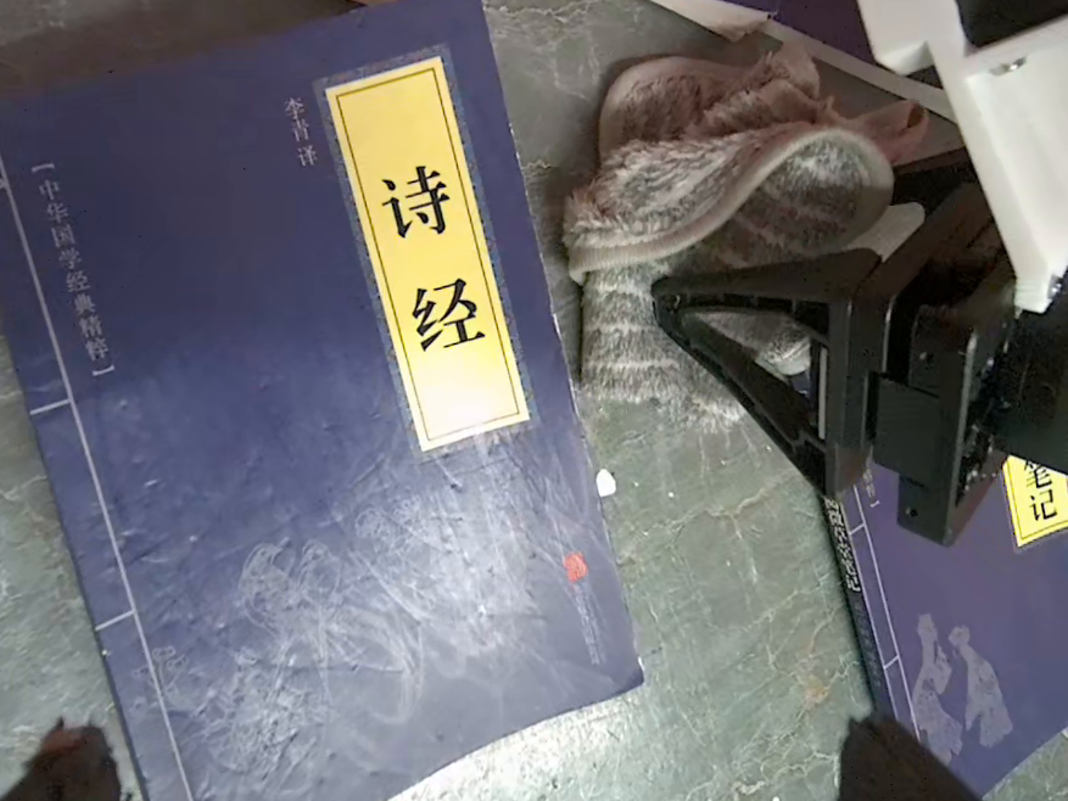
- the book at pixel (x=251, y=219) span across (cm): 13
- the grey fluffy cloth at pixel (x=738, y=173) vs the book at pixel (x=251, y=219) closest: book
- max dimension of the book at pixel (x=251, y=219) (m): 0.18
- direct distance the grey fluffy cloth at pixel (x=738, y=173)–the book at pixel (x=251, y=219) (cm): 15
